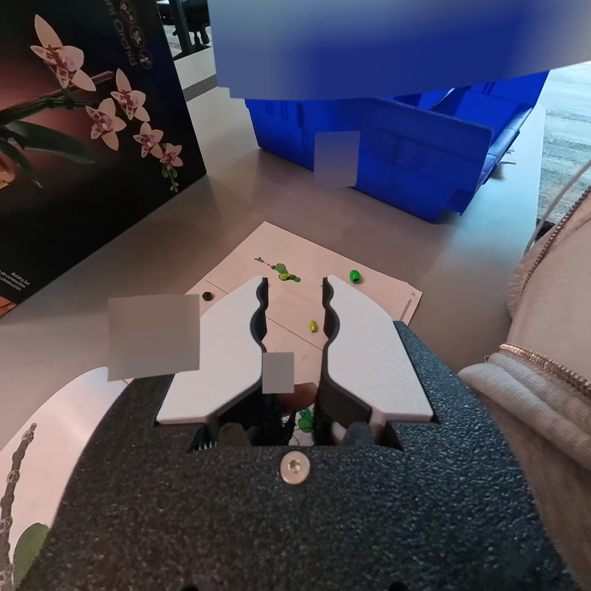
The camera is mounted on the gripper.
Compared with pixel (14, 19), the counter near (223, 204) is farther from the lens by 142 millimetres.
